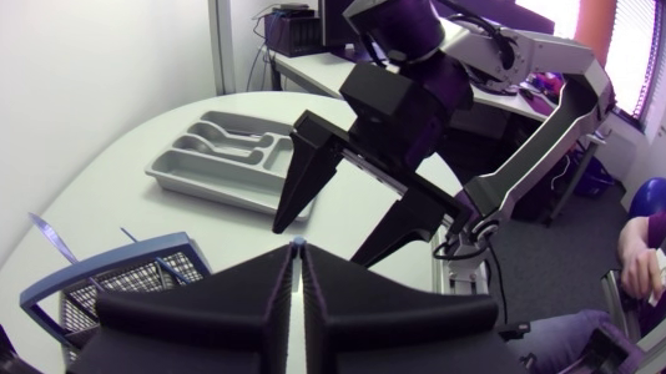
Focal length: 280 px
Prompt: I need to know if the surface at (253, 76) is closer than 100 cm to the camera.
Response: no

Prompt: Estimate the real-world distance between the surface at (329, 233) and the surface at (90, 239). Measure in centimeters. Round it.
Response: Roughly 49 cm in a straight line.

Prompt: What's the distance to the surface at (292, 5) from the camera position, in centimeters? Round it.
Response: The camera is 116 cm from the surface at (292, 5).

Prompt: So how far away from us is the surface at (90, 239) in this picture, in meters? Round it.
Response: 0.41 m, roughly.

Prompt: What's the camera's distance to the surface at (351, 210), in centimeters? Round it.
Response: It's about 55 cm away.

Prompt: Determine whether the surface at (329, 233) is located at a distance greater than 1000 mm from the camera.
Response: no

